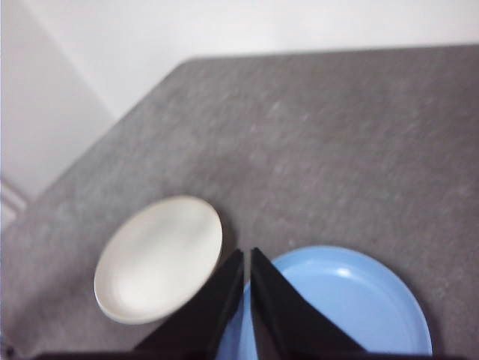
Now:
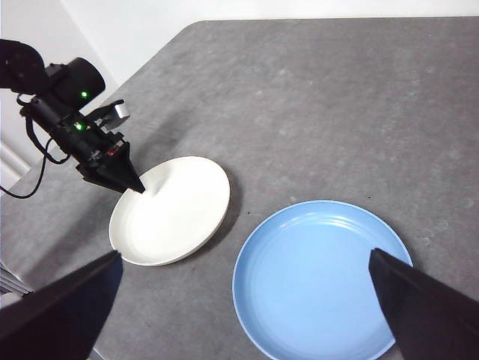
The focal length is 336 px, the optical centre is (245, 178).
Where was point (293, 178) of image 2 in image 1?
[290, 220]
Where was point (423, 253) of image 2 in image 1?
[437, 307]
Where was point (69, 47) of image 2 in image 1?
[65, 86]
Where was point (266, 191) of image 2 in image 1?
[263, 235]
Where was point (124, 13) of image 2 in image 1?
[119, 51]
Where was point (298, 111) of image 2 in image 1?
[293, 146]
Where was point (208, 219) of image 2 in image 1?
[200, 268]
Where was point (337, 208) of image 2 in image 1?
[339, 255]
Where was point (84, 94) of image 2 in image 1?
moved
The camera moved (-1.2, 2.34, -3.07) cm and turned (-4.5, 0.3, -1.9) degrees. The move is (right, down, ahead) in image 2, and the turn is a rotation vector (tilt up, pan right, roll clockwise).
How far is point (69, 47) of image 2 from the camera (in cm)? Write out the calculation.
In image 1: (65, 86)
Lens distortion: small
Without the rotation = (65, 86) rotated by (4.5, -0.3, 1.9) degrees = (62, 50)
Shift in x = 62 - 69 = -7 px, too small to triangulate
Estimated depth ≈ 130.7 cm
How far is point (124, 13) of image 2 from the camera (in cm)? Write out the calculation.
In image 1: (119, 51)
Lens distortion: small
Without the rotation = (119, 51) rotated by (4.5, -0.3, 1.9) degrees = (118, 15)
Shift in x = 118 - 124 = -6 px, too small to triangulate
Estimated depth ≈ 112.9 cm
